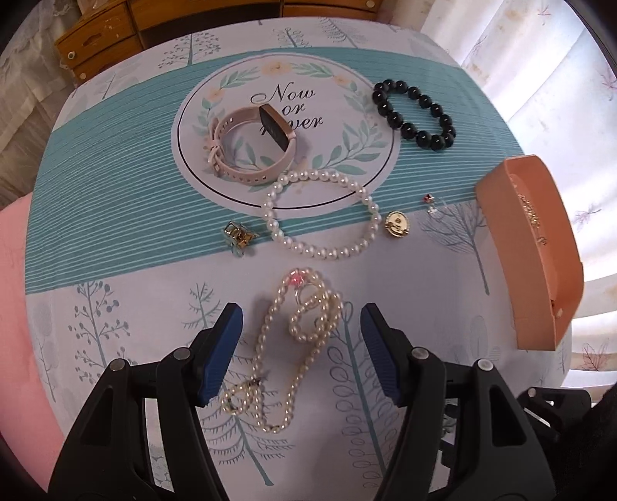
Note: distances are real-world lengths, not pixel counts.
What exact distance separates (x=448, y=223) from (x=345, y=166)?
0.096 meters

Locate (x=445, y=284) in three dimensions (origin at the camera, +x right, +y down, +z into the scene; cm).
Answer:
(10.8, 3.2, 15.3)

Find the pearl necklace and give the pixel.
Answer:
(292, 346)

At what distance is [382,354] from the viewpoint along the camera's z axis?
0.083m

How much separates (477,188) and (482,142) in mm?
87

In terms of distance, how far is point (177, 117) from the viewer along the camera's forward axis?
0.571ft

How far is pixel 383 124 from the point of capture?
18.7cm

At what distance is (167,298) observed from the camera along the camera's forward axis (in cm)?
13.6

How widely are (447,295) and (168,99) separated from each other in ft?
1.012

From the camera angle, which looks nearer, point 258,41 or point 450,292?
point 450,292

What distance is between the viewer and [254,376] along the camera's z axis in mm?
129

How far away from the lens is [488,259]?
0.531 ft

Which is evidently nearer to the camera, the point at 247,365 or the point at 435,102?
the point at 247,365

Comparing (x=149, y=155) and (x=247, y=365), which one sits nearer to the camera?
(x=247, y=365)

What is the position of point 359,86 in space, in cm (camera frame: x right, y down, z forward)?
(5.9, -15.9, 20.0)

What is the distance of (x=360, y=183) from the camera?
0.168m

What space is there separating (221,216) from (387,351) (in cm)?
12.9

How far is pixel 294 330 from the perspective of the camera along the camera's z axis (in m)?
0.137
